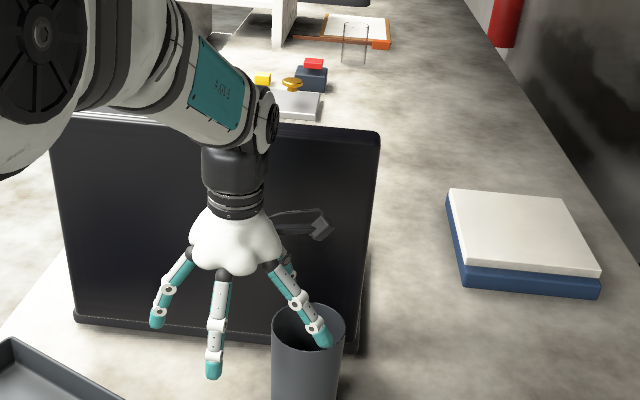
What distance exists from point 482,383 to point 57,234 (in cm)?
223.5

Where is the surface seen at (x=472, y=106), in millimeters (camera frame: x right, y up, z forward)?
(482, 295, 1902)

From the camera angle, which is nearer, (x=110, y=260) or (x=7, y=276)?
(x=110, y=260)

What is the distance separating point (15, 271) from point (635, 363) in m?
2.235

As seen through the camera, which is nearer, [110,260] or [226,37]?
[110,260]

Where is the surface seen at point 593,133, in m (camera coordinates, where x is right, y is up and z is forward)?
(1.364, 0.332, 3.004)

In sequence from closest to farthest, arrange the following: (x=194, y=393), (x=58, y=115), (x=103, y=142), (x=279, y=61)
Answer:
(x=58, y=115), (x=103, y=142), (x=194, y=393), (x=279, y=61)

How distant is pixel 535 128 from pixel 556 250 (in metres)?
0.763

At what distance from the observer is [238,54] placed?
7.253 feet

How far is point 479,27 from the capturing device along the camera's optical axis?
285.6cm

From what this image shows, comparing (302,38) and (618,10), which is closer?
(302,38)

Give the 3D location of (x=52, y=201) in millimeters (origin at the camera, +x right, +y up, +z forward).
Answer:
(-1273, -7, 2865)

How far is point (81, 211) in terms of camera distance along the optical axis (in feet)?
2.633

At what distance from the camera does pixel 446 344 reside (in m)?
0.947

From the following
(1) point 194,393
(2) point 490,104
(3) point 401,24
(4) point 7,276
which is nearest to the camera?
(1) point 194,393

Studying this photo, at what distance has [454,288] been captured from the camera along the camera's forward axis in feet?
3.524

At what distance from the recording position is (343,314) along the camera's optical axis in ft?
2.808

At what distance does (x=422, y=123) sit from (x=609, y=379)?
98.5 cm

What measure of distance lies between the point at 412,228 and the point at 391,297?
0.239 m

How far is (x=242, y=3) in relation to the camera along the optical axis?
225.3cm

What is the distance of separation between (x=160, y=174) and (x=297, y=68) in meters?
1.242

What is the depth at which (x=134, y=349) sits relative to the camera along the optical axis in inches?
35.08

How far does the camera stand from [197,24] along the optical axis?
2.589m
